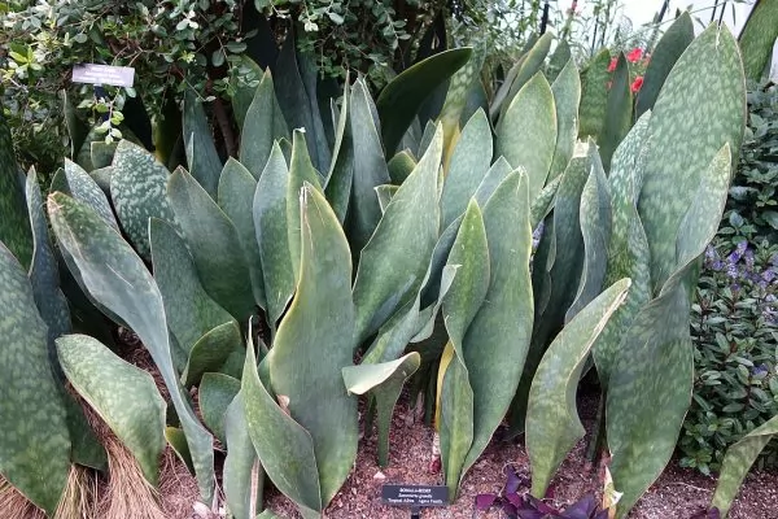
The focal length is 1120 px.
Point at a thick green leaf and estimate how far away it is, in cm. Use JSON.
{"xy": [319, 345], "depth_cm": 190.0}
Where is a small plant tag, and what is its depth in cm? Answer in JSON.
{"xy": [415, 494], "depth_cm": 209.5}
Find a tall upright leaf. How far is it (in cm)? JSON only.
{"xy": [131, 305], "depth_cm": 201.8}
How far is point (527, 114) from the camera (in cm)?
239.0
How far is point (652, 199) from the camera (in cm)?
215.1
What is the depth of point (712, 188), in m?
1.904
